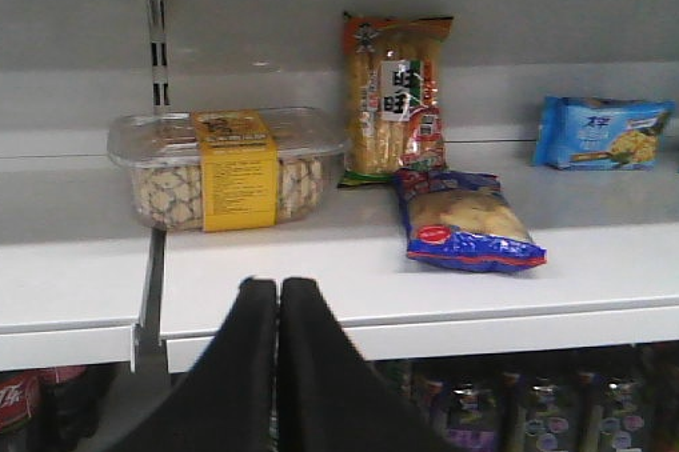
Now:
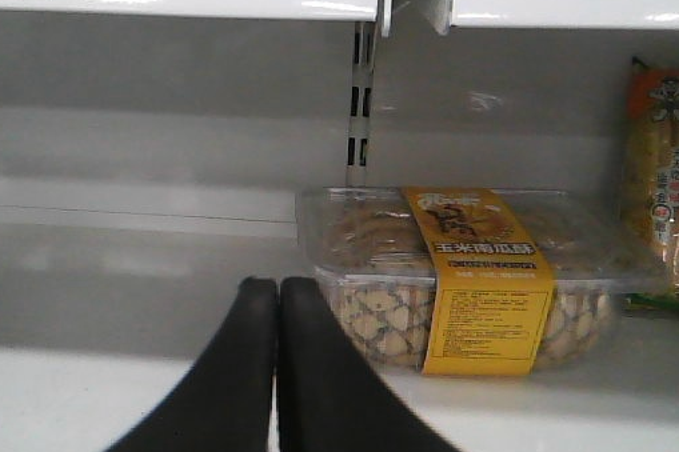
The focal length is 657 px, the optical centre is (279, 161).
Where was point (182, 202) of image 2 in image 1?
[21, 145]
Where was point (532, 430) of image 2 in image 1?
[270, 250]
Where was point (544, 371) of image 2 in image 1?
[287, 222]
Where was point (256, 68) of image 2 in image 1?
[73, 32]
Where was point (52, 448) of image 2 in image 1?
out of view
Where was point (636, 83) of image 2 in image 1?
[346, 28]
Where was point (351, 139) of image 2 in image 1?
[155, 84]
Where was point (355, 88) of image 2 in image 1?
[153, 44]
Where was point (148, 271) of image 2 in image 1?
out of view
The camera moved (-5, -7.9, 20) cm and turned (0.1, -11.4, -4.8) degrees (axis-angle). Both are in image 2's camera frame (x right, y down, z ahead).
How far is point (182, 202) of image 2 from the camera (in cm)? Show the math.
Same point in image 1: (21, 145)
Lens distortion: small
Without the rotation = (21, 145) rotated by (-0.1, 11.4, 4.8) degrees = (165, 132)
Parallax in y = 132 - 202 = -70 px
Pixels from centre = 132 - 161 = -29 px
Depth = (focal length * move down - pixels from centre * move ahead) / parallax = (657 * (-7.9) - (-29) * 20) / (-70) = (-5190.3 - (-580)) / (-70) = -4610.3 / (-70) = 65.9 cm
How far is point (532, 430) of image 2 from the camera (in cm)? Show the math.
Same point in image 1: (270, 250)
Lens distortion: small
Without the rotation = (270, 250) rotated by (-0.1, 11.4, 4.8) degrees = (394, 257)
Parallax in y = 257 - 430 = -173 px
Pixels from centre = 257 - 161 = 96 px
Depth = (focal length * move down - pixels from centre * move ahead) / parallax = (657 * (-7.9) - 96 * 20) / (-173) = (-5190.3 - 1920) / (-173) = -7110.3 / (-173) = 41.1 cm
